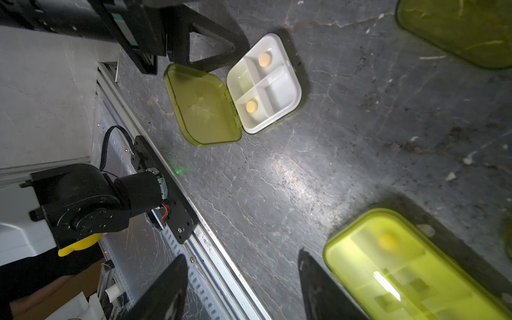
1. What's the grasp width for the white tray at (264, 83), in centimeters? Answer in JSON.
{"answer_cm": 6.4}
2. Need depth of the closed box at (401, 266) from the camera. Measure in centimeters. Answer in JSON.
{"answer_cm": 12.7}
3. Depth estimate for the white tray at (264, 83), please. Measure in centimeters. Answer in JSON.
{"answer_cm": 16.6}
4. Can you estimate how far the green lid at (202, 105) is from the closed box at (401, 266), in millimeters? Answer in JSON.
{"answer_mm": 198}
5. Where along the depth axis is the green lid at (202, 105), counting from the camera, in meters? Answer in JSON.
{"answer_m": 0.171}
